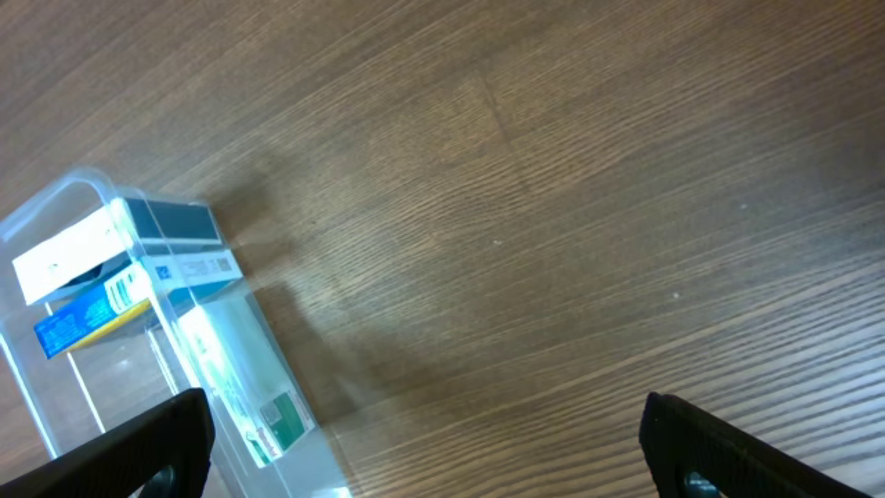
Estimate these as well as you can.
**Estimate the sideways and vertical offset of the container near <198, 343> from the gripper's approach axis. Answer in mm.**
left: 163 millimeters, then down: 113 millimeters

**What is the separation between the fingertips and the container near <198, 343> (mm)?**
264 millimeters

